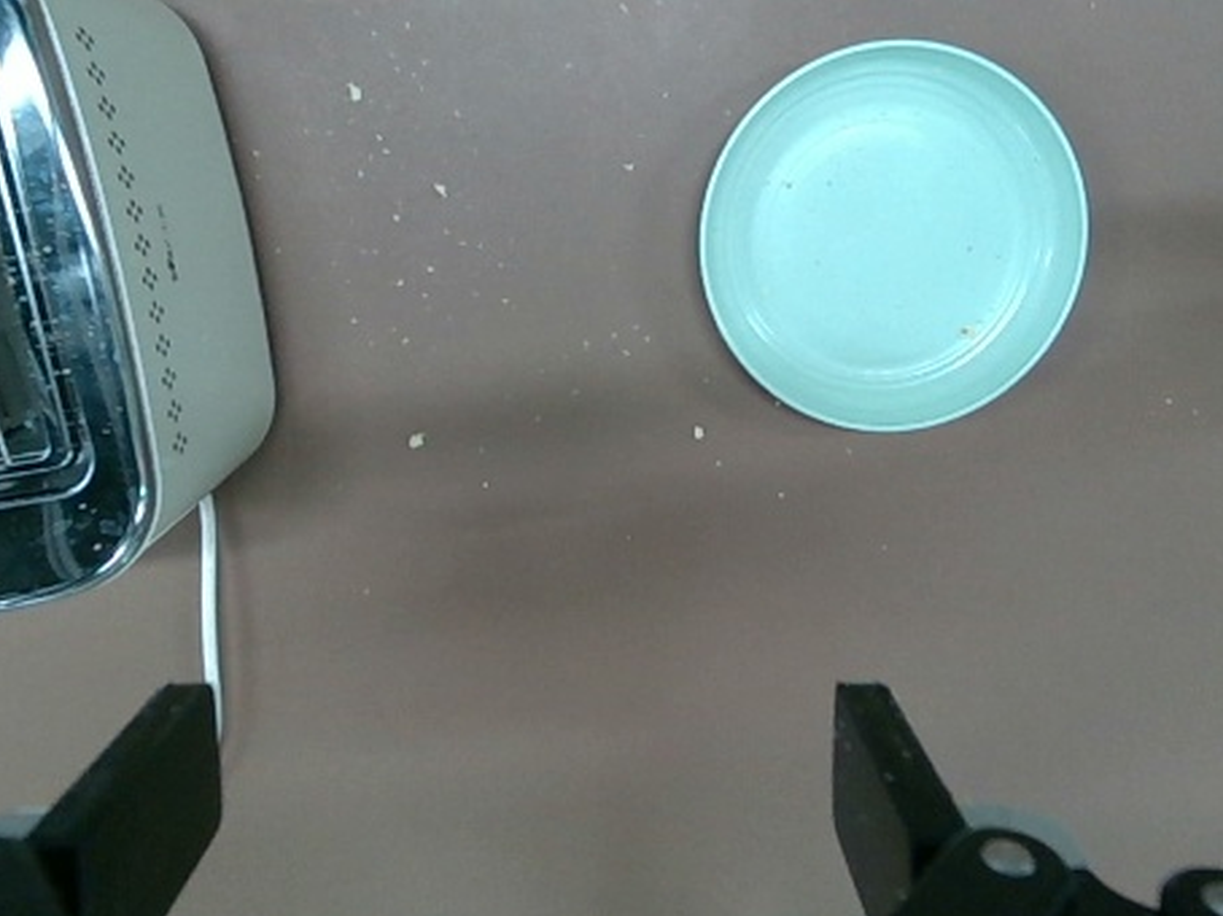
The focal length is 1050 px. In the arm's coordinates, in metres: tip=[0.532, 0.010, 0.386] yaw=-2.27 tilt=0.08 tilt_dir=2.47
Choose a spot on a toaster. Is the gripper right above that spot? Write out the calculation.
Toaster: pixel (9, 109)
Going straight down, the gripper lands at: (575, 300)
Error right in the picture ≈ -0.189 m
Error up in the picture ≈ 0.101 m
Picture right, in the arm's axes = (cos(yaw), sin(yaw)) = (cos(-2.27), sin(-2.27)) = (-0.644, -0.765)
Picture up, in the arm's axes = (-sin(yaw), cos(yaw)) = (0.765, -0.644)
Move = error right × picture right + error up × picture up = -0.189 × (-0.644, -0.765) + 0.101 × (0.765, -0.644) = (0.199, 0.080) m
Target = tip + move = (0.532, 0.010) + (0.199, 0.080) = (0.731, 0.090) m
Length of the move = √(0.199² + 0.080²) = 0.214 m
Lined up (within 0.02 m)? 0.214 ≥ 0.02, so no
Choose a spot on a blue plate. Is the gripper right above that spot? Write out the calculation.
Blue plate: pixel (895, 219)
Going straight down, the gripper lands at: (575, 300)
Error right in the picture ≈ 0.168 m
Error up in the picture ≈ 0.041 m
Picture right, in the arm's axes = (cos(yaw), sin(yaw)) = (cos(-2.27), sin(-2.27)) = (-0.644, -0.765)
Picture up, in the arm's axes = (-sin(yaw), cos(yaw)) = (0.765, -0.644)
Move = error right × picture right + error up × picture up = 0.168 × (-0.644, -0.765) + 0.041 × (0.765, -0.644) = (-0.077, -0.155) m
Target = tip + move = (0.532, 0.010) + (-0.077, -0.155) = (0.455, -0.145) m
Length of the move = √((-0.077)² + (-0.155)²) = 0.173 m
Lined up (within 0.02 m)? 0.173 ≥ 0.02, so no
